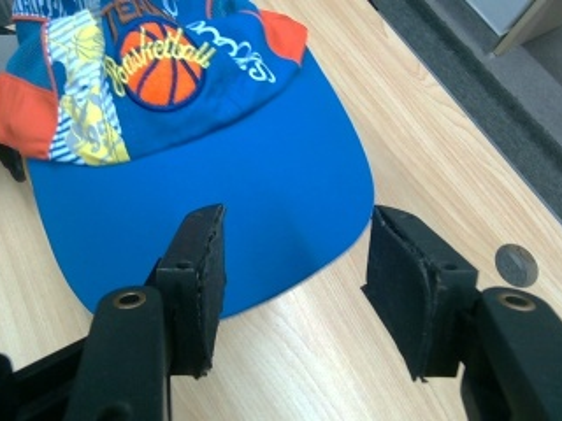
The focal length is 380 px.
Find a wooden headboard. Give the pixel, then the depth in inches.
not in frame

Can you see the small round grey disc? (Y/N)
Y

